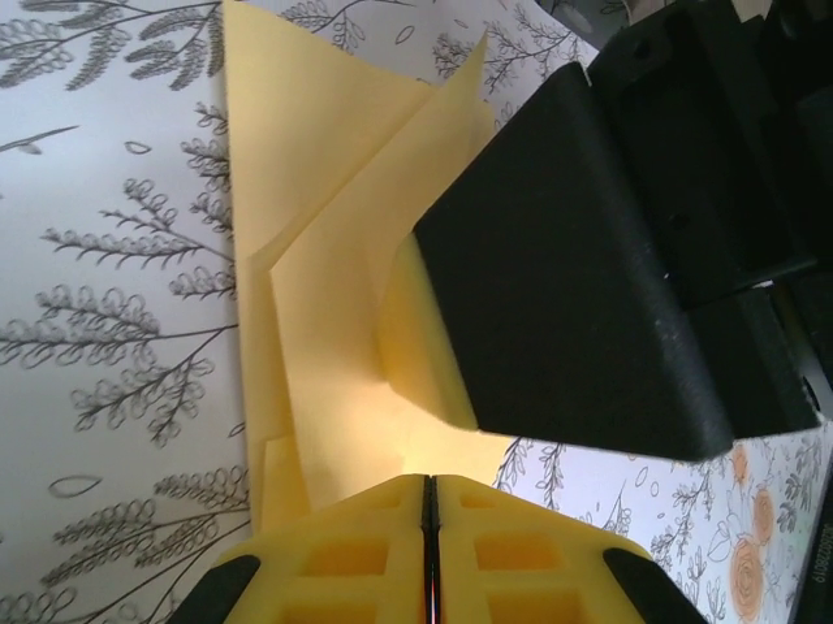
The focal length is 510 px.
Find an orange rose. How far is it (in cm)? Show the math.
Position in the image: (762, 512)
Edges: (764, 489), (764, 544)
Size in pixels = 544 - 489 = 55 px
True size ≈ 2.8 cm
Depth = focal length · true size / size in pixels = 510 · 2.8 / 55 = 26.0 cm
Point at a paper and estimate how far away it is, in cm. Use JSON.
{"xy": [348, 139], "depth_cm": 13.3}
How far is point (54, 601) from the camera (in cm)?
8.3
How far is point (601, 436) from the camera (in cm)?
7.2
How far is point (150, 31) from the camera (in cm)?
10.5
